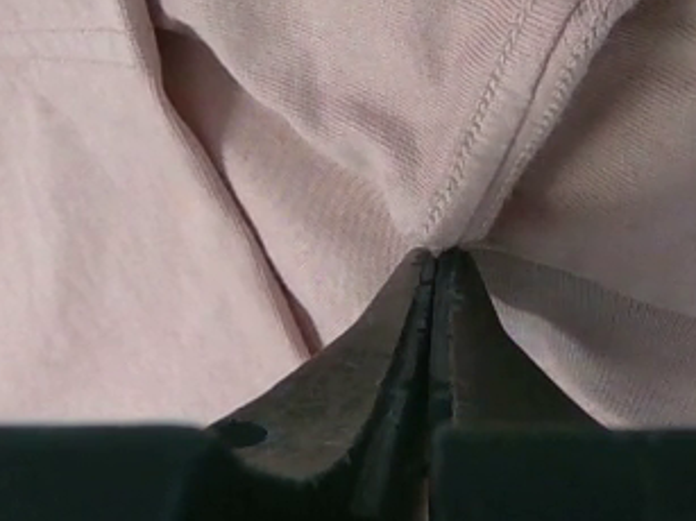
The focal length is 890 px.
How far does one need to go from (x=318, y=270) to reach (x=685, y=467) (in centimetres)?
14.4

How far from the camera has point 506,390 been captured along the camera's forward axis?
87mm

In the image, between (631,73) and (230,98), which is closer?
(631,73)

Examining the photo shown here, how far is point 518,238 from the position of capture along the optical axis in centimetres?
14.4

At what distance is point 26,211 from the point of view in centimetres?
23.2

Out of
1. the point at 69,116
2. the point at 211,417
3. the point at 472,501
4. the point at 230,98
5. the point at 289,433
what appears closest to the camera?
the point at 472,501

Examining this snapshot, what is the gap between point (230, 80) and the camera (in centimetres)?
16.8

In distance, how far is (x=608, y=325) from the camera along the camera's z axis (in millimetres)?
142

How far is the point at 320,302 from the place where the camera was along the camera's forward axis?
0.591 ft

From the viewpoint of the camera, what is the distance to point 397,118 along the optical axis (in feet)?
0.469

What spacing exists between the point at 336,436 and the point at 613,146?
70 mm

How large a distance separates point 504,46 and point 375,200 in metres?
0.048

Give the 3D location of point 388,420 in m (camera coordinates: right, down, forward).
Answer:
(0.004, 0.014, 0.082)

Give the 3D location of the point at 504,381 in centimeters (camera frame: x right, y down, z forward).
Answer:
(1.6, 1.2, 9.0)

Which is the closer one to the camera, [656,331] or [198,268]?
[656,331]

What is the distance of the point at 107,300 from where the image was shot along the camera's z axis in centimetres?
23.1

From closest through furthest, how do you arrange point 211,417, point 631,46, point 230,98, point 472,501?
point 472,501 < point 631,46 < point 230,98 < point 211,417

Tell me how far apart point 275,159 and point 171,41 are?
0.030 meters

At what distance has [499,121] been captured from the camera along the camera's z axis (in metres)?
0.124

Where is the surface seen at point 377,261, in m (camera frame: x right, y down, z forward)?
(0.006, 0.000, 0.165)

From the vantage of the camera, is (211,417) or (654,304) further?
(211,417)

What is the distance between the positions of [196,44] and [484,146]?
0.066m

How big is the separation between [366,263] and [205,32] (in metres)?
0.051
